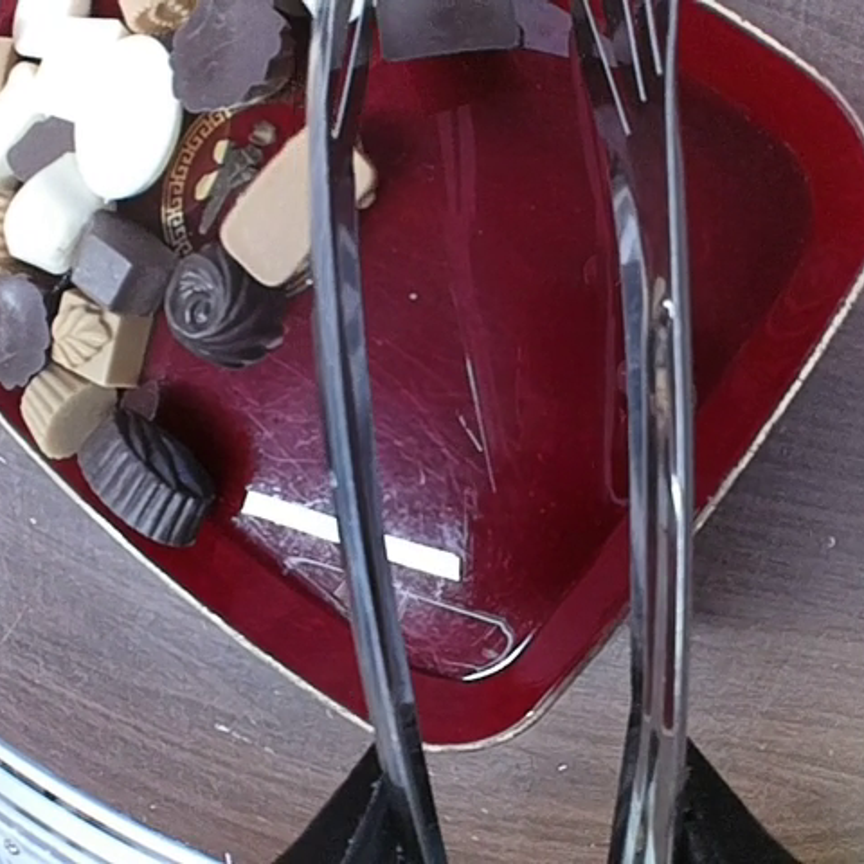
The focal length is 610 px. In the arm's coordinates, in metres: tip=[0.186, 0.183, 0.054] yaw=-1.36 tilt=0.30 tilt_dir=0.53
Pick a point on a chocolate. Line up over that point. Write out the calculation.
Chocolate: at (139, 468)
Where the gripper would land: (544, 672)
Gap right in the picture ≈ -0.087 m
Gap up in the picture ≈ 0.043 m
Picture right, in the arm's axes = (cos(yaw), sin(yaw)) = (cos(-1.36), sin(-1.36)) = (0.209, -0.978)
Picture up, in the arm's axes = (-sin(yaw), cos(yaw)) = (0.978, 0.209)
Move = gap right * picture right + gap up * picture up = -0.087 * (0.209, -0.978) + 0.043 * (0.978, 0.209) = (0.024, 0.094) m
New position = tip + move = (0.186, 0.183) + (0.024, 0.094) = (0.210, 0.277) m
Distance to move = sqrt(0.024^2 + 0.094^2) = 0.097 m
Lined up before the move (within 0.02 m)? 0.097 >= 0.02, so no
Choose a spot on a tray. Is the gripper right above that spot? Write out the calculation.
Tray: at (486, 233)
Where the gripper would land: (544, 672)
Gap right in the picture ≈ -0.011 m
Gap up in the picture ≈ 0.090 m
Picture right, in the arm's axes = (cos(yaw), sin(yaw)) = (cos(-1.36), sin(-1.36)) = (0.209, -0.978)
Picture up, in the arm's axes = (-sin(yaw), cos(yaw)) = (0.978, 0.209)
Move = gap right * picture right + gap up * picture up = -0.011 * (0.209, -0.978) + 0.090 * (0.978, 0.209) = (0.086, 0.030) m
New position = tip + move = (0.186, 0.183) + (0.086, 0.030) = (0.272, 0.213) m
Distance to move = sqrt(0.086^2 + 0.030^2) = 0.091 m
Lined up (within 0.02 m)? 0.091 >= 0.02, so no
